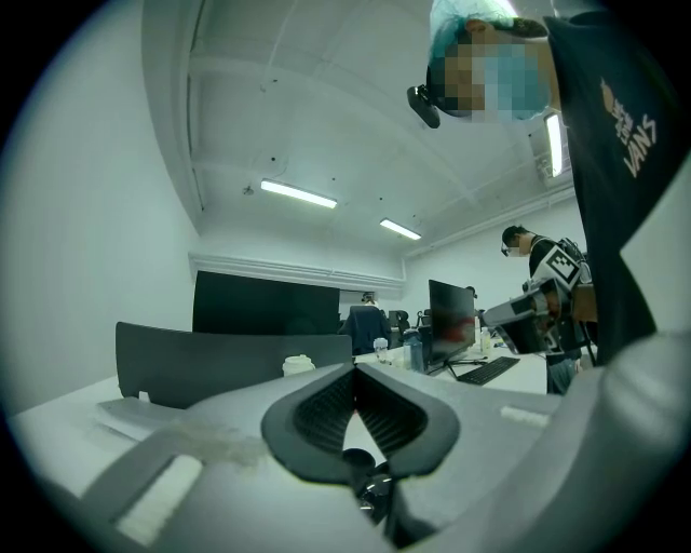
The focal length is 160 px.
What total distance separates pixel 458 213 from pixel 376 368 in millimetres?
4289

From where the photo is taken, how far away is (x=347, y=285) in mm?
3802

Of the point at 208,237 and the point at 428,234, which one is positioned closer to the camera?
the point at 208,237

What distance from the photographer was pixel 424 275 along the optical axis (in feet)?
12.778

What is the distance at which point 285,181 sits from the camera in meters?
2.537

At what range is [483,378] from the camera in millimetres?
524

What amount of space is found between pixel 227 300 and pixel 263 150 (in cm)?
264.8

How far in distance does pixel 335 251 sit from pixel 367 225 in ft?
3.284

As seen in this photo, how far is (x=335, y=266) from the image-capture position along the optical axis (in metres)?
3.729

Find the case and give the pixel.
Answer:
(364,474)

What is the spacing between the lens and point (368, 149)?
6.685 ft

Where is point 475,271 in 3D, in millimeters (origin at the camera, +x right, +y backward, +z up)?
(2544, -2792, 188)

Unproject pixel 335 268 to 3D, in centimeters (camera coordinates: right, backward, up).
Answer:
(-32.3, -371.0, 28.8)

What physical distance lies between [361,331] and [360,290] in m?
2.592

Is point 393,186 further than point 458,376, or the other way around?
point 393,186

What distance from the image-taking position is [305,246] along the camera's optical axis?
3.492 meters

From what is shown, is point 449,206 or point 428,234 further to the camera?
point 428,234

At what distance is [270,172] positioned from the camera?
230.6cm
